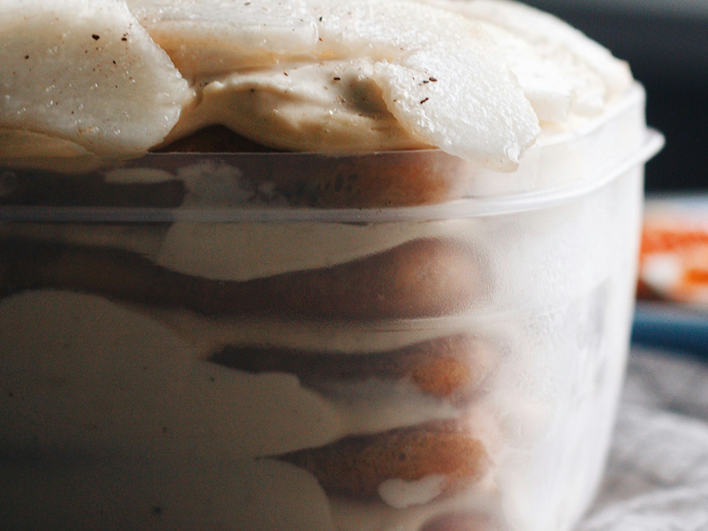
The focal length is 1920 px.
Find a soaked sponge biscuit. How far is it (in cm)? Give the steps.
Location: (409, 364)
Edge pixels: (209, 359), (494, 368)
Size in pixels = √((494 - 209)² + (368 - 359)²) = 285 px
Actual size ≈ 6.7 cm
Depth = focal length · actual size / size in pixels = 1920 · 6.7 / 285 = 45.1 cm
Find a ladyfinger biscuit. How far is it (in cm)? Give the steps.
Location: (331, 171)
Edge pixels: (153, 151), (462, 187)
Size in pixels = √((462 - 153)² + (187 - 151)²) = 311 px
Actual size ≈ 7.1 cm
Depth = focal length · actual size / size in pixels = 1920 · 7.1 / 311 = 43.8 cm
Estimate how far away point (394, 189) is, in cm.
43.6
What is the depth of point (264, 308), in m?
0.440
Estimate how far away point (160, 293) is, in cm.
43.9
